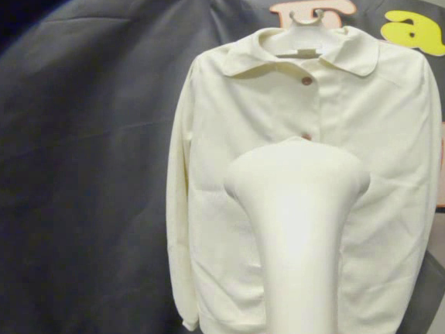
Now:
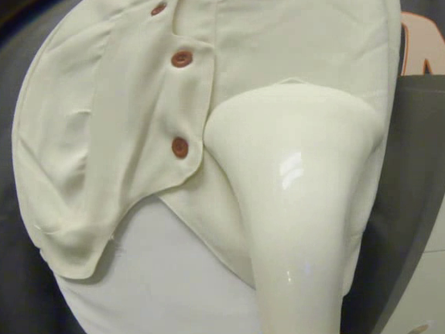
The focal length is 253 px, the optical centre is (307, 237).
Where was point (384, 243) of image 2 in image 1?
[410, 330]
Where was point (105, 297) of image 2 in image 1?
out of view
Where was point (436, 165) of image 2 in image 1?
[435, 303]
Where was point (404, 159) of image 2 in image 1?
[423, 295]
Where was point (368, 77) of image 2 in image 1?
[411, 267]
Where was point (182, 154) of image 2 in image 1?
hidden
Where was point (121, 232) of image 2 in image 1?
hidden
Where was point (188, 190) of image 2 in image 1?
hidden
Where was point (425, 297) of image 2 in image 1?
out of view
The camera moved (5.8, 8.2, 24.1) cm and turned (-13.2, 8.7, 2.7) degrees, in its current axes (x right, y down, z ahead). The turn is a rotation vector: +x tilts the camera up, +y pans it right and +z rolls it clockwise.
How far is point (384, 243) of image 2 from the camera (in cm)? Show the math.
Match in image 1: (410, 330)
Lens distortion: too large to triangulate
Estimated depth ~ 23.6 cm
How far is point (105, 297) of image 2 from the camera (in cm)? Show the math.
Match in image 1: out of view, so can't triangulate
Estimated depth ~ 20.1 cm
